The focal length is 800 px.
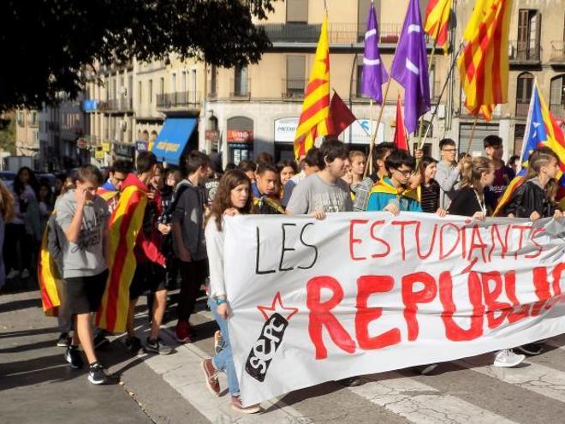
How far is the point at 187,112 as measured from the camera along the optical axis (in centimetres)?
4470

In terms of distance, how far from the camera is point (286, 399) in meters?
5.75

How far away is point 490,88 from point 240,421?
7138 mm

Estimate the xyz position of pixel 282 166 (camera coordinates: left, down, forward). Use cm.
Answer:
(-1, -58, 1024)

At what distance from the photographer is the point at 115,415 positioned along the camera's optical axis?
5497 millimetres

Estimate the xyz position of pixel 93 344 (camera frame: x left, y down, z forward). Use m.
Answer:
(1.52, 1.07, 6.51)

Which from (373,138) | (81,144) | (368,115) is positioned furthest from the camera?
(81,144)

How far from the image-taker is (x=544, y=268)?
7088mm

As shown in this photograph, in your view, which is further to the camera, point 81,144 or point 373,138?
point 81,144

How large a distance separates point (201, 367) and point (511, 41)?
121ft

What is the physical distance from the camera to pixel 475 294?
21.8 ft

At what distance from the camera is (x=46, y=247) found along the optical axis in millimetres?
7275

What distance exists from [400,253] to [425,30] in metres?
6.13

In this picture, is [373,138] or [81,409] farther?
[373,138]

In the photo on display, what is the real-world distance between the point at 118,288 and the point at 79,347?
660 millimetres

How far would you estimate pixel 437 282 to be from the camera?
647cm

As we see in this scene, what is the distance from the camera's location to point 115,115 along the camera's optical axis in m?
61.2

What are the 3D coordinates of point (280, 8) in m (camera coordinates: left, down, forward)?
(0.11, -10.32, 40.61)

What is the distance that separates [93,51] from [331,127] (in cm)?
613

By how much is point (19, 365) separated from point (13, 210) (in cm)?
135

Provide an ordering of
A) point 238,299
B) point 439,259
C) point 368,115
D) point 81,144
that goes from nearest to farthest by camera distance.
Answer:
1. point 238,299
2. point 439,259
3. point 368,115
4. point 81,144

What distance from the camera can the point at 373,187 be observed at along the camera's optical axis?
6.99 m

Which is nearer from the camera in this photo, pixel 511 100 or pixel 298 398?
pixel 298 398
